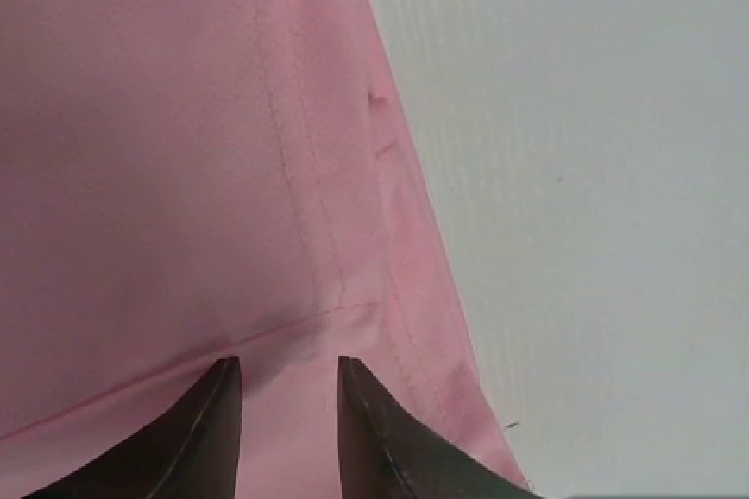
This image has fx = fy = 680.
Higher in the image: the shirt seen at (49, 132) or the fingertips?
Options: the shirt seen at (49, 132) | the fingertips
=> the shirt seen at (49, 132)
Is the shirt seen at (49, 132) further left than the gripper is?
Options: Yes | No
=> Yes
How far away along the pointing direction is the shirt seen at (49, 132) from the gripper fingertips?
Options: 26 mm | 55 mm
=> 26 mm
